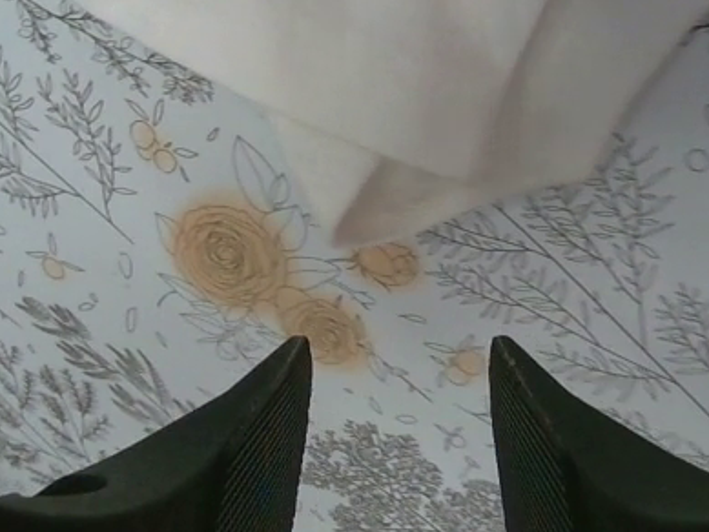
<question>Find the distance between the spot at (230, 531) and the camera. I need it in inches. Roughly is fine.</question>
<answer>Looks like 3 inches.</answer>
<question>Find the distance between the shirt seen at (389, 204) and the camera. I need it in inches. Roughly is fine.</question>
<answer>Looks like 8 inches.</answer>
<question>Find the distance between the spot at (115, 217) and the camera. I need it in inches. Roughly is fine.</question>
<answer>Looks like 10 inches.</answer>
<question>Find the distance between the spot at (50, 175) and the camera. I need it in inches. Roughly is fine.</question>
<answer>Looks like 10 inches.</answer>
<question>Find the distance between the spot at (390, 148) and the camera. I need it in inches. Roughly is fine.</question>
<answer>Looks like 8 inches.</answer>
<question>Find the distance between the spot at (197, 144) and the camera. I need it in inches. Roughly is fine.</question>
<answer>Looks like 9 inches.</answer>
